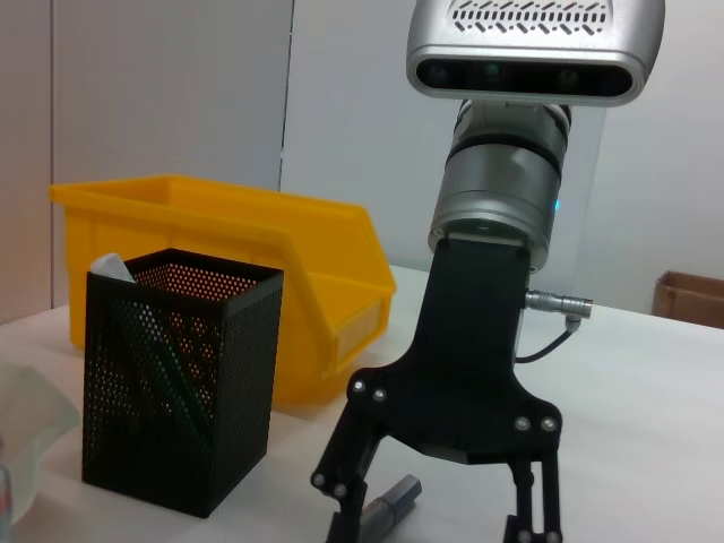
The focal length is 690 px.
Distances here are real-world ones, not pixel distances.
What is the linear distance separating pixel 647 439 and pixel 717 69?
2.24 meters

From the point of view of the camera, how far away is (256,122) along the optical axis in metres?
0.85

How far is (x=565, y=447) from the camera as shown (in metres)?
0.44

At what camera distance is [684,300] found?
2451mm

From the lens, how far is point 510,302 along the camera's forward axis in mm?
266

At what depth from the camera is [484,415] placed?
0.821ft

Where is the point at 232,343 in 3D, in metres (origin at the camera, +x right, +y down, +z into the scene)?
(-0.056, 0.032, 0.318)

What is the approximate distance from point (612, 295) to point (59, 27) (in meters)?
2.37

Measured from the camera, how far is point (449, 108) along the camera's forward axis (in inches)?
33.38

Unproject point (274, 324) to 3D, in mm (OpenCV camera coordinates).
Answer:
(-42, 26, 365)

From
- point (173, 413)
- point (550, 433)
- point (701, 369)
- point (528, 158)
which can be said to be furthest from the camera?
point (701, 369)

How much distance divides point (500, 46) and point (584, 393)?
0.38 metres

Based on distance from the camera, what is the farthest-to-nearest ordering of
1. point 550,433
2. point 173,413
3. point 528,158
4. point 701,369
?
point 701,369
point 173,413
point 528,158
point 550,433

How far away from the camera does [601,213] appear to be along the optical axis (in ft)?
8.30

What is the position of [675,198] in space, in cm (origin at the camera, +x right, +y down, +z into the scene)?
(113.1, -26.8, 244.5)

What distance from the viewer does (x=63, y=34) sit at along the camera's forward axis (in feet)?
1.81

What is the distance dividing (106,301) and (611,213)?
244.6 cm

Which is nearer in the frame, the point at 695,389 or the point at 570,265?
the point at 695,389

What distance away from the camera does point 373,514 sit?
326 millimetres

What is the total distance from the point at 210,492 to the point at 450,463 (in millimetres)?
147

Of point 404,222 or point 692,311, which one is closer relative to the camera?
point 404,222

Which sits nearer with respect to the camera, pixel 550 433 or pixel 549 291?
pixel 550 433

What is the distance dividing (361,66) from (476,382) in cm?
69.1
